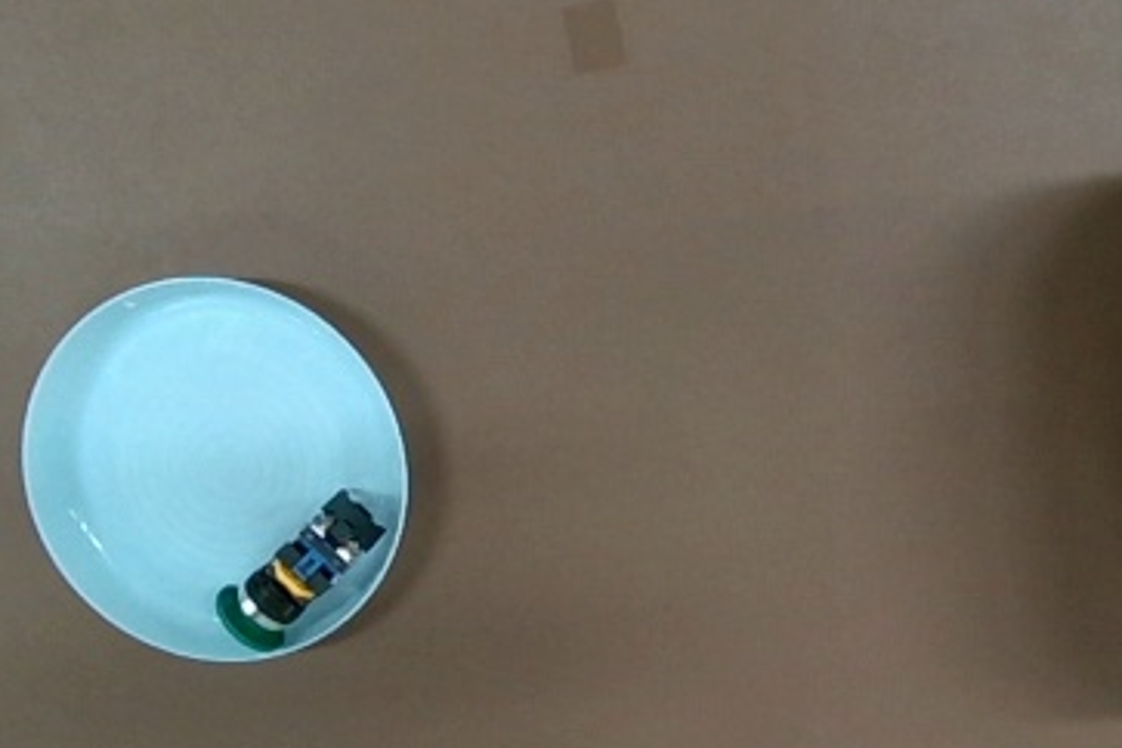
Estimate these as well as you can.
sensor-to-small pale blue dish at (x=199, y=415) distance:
57.1 cm
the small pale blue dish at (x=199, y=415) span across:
18.3 cm
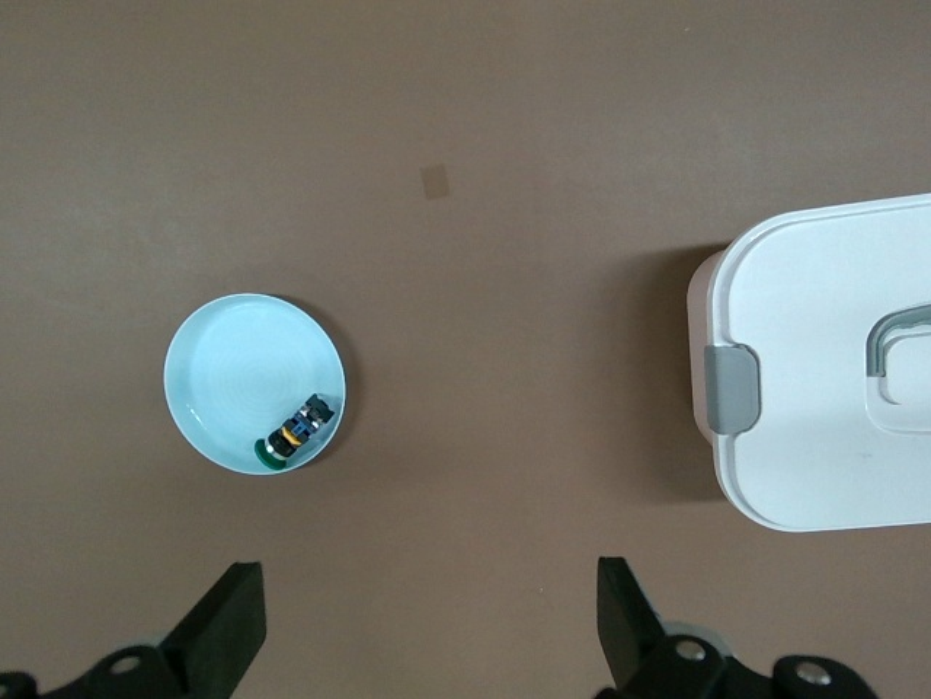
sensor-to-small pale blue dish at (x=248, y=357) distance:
57.1 cm
